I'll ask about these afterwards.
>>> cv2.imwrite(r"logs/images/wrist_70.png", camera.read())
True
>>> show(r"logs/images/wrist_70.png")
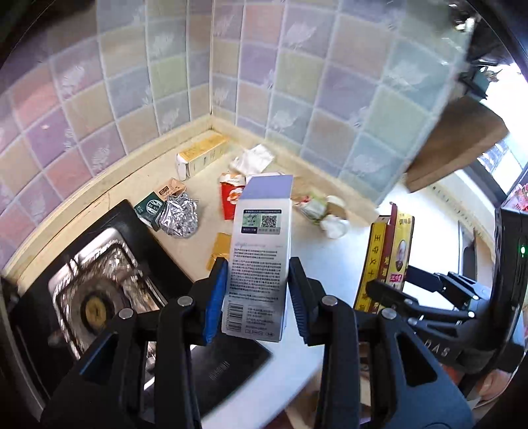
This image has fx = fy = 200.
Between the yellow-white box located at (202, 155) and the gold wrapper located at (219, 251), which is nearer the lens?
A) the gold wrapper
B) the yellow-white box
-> A)
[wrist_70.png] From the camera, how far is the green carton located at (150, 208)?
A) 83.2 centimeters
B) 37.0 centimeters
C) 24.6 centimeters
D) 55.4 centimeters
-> B)
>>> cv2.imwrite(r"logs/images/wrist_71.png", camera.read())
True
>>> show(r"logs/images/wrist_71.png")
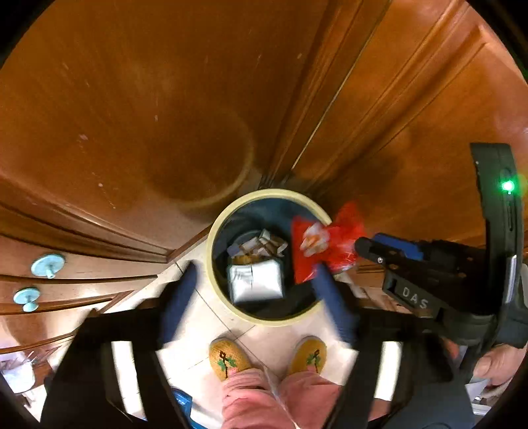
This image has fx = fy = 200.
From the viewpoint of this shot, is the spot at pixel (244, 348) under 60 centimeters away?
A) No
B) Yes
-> B)
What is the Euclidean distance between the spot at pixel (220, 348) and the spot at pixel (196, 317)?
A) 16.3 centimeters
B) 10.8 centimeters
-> B)
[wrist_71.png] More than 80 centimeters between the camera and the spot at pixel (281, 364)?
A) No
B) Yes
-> A)
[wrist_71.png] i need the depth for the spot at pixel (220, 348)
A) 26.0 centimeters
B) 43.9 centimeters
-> B)
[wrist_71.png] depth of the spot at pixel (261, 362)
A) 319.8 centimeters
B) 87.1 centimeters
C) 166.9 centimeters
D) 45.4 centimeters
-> D)
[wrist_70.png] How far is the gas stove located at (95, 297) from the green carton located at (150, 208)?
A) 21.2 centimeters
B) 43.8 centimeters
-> A)
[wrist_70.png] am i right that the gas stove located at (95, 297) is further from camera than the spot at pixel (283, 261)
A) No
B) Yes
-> B)
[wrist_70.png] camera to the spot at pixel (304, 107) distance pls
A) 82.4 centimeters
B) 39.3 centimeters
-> B)
